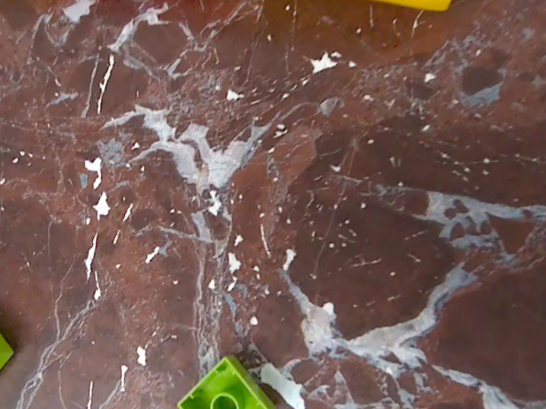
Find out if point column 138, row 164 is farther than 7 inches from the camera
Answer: Yes.
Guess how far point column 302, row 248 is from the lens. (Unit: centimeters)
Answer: 27.0 centimeters.
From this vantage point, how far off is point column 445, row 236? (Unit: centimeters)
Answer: 26.5 centimeters.
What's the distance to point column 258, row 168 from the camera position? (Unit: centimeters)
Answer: 28.0 centimeters.
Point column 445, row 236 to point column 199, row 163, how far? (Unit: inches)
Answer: 4.9 inches.
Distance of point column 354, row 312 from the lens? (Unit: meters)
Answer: 0.262 meters.
